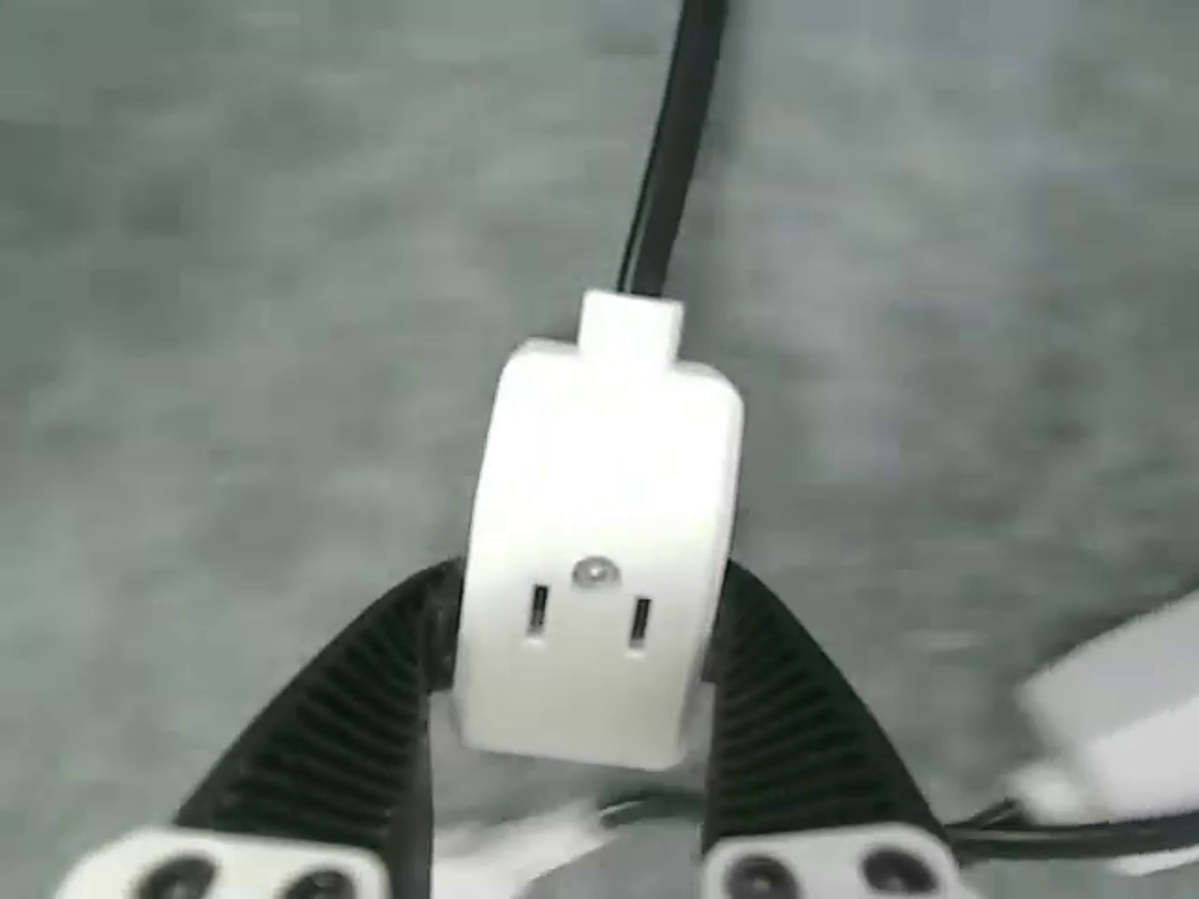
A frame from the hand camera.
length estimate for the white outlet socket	5.8cm
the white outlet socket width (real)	3.2cm
